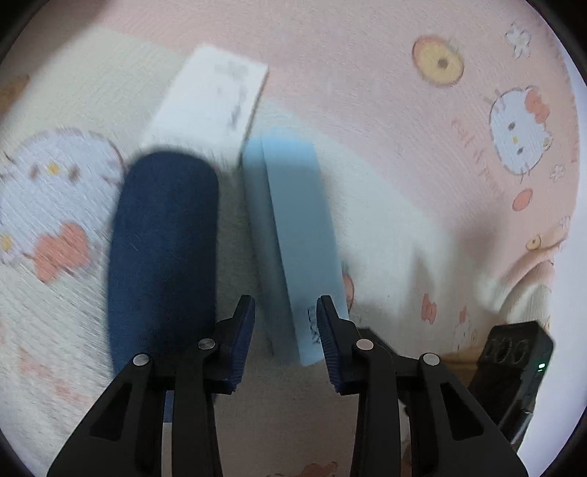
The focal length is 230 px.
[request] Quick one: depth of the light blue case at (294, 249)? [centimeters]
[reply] 13.9 centimeters
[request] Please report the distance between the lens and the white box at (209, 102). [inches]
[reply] 5.8 inches
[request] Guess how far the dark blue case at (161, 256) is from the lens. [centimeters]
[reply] 9.9 centimeters
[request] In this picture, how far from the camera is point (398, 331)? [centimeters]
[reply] 24.1 centimeters
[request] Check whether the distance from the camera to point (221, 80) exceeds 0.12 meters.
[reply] Yep
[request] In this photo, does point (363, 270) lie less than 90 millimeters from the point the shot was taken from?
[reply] Nope
